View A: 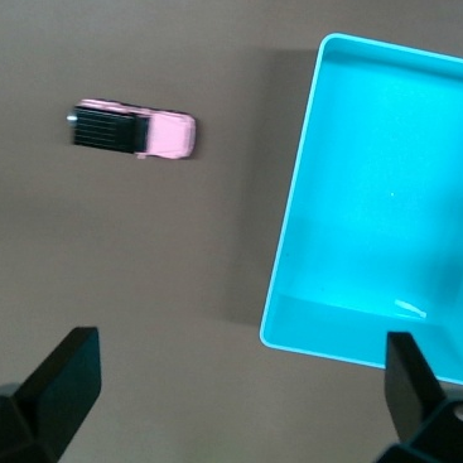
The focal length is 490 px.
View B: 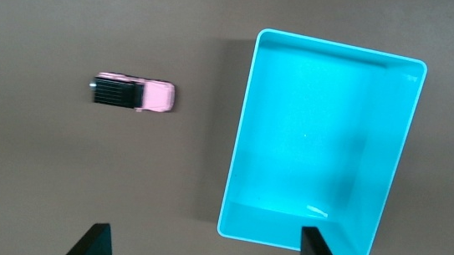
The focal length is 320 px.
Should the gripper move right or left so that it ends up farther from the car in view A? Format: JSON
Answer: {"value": "right"}
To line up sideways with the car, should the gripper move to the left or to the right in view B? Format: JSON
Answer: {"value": "left"}
